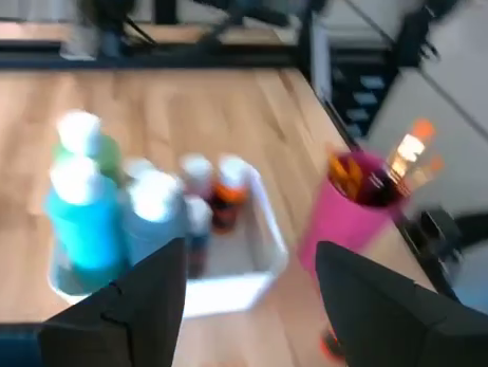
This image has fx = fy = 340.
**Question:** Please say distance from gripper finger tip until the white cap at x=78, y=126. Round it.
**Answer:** 0.20 meters

